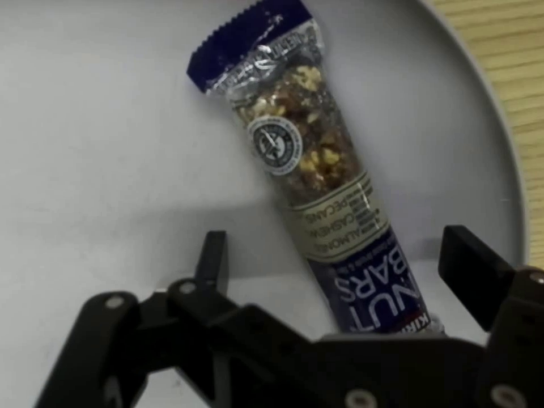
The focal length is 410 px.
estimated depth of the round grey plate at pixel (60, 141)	6 in
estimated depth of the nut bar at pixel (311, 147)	5 in
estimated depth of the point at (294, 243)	6 in
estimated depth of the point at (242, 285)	7 in
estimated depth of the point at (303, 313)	7 in
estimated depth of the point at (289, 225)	6 in
